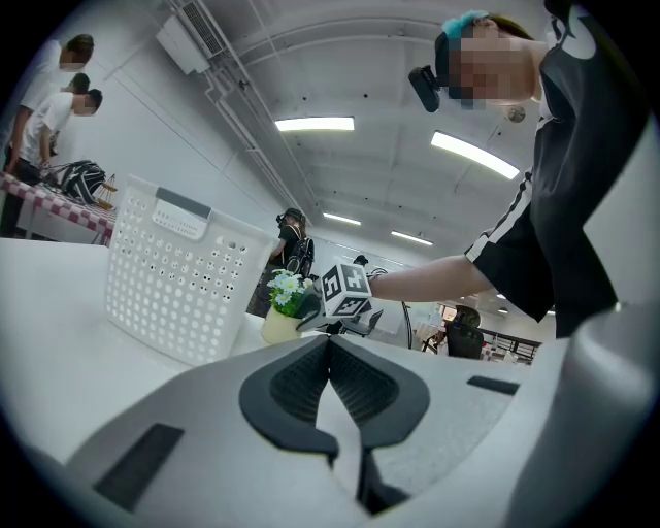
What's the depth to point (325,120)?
155.9 centimeters
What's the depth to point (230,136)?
218.1 centimeters
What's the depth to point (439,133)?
117.8 centimeters
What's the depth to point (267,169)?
301.8 centimeters
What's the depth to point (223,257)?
16.5 centimeters
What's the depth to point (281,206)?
454.5 centimeters
